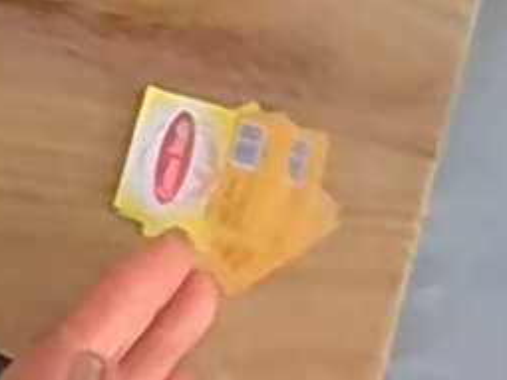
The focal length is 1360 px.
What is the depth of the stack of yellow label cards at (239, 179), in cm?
39.4
